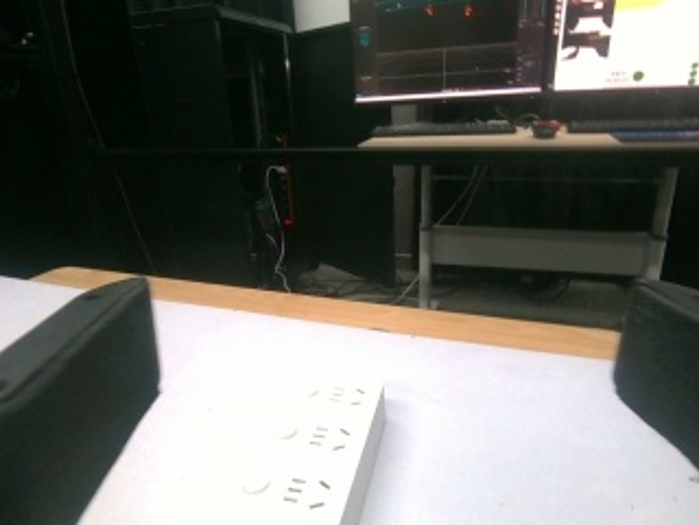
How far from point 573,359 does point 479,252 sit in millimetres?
1504

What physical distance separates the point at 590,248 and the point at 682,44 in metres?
0.682

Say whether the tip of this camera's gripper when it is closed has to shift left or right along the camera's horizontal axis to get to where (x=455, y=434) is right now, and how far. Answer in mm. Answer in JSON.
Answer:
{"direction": "right", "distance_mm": 70}

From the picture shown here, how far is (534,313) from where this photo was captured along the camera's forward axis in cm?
187.7

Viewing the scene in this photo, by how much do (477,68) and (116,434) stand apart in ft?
5.633

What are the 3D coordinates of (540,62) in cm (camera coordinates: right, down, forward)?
(60.9, -63.8, 153.1)

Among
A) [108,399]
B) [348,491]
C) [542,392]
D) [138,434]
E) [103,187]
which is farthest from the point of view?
[103,187]

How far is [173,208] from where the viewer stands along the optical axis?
6.019 feet

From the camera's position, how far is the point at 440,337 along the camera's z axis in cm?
48.8

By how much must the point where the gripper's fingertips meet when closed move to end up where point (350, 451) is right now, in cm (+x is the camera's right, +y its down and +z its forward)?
(-0.4, 10.4, 16.6)

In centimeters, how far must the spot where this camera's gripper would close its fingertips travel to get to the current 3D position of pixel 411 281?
211.5

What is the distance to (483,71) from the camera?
62.33 inches

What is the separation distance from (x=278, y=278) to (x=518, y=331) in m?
1.803

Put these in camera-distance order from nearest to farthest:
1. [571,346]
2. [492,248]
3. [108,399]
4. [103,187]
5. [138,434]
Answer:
1. [108,399]
2. [138,434]
3. [571,346]
4. [103,187]
5. [492,248]

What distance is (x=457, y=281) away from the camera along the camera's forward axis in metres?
2.159

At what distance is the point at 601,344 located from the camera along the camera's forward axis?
46.9 cm

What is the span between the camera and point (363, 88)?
1.694 meters

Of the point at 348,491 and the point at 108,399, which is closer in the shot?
the point at 108,399

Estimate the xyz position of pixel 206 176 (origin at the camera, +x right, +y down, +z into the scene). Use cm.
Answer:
(-53.5, -32.2, 175.4)

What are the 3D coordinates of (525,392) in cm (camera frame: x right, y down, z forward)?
(13.9, 10.3, 38.0)

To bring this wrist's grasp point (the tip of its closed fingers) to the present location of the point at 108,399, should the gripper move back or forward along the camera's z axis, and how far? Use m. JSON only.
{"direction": "back", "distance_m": 0.041}

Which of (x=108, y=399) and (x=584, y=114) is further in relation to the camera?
(x=584, y=114)

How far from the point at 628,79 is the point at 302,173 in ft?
4.390

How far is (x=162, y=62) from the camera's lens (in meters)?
1.651

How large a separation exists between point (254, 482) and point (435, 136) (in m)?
1.328

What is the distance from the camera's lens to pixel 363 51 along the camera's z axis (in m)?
1.654
